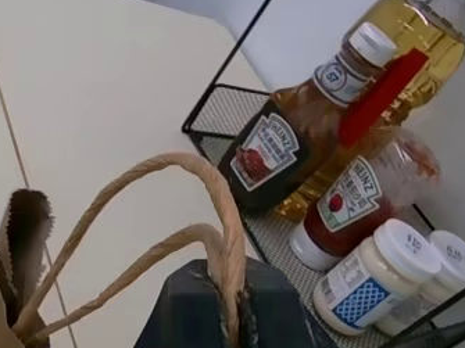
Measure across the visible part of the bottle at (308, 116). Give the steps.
Actual size: about 7.0 cm
Edge pixels: (282, 90), (335, 143)
Apparent size = sqrt((335 - 282)^2 + (143 - 90)^2) = 75 px
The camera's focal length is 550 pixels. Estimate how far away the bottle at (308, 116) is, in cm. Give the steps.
Depth = focal length * actual size / apparent size = 550 * 7.0 / 75 = 51.3 cm
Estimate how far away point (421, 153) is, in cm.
48.5
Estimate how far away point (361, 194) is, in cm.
49.4
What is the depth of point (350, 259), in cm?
48.2
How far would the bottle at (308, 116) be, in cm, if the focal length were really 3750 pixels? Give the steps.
Depth = focal length * actual size / apparent size = 3750 * 7.0 / 75 = 350.0 cm
